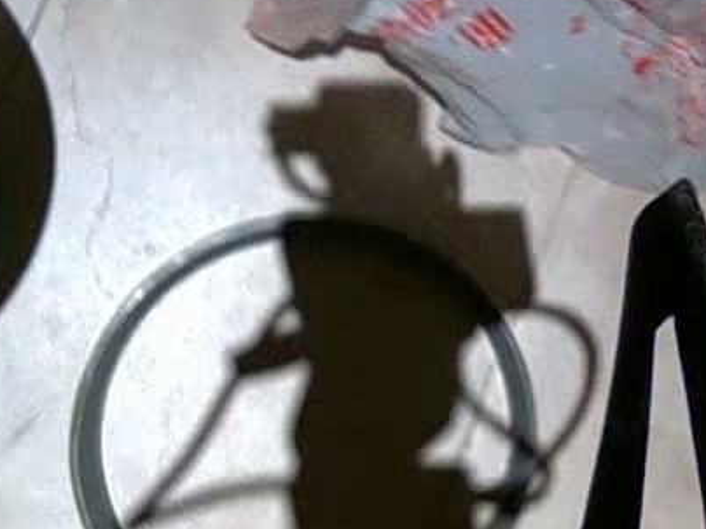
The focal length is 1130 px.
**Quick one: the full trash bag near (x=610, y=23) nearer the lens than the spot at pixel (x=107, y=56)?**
Yes

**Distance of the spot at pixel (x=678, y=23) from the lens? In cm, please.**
It's roughly 62.7 cm from the lens.

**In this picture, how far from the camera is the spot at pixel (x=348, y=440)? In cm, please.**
Maybe 71.4 cm.

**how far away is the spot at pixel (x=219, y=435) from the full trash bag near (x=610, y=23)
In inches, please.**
Straight line: 13.1 in.

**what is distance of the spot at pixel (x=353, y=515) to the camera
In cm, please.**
Close to 71.5 cm.

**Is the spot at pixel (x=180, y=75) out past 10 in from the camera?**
Yes

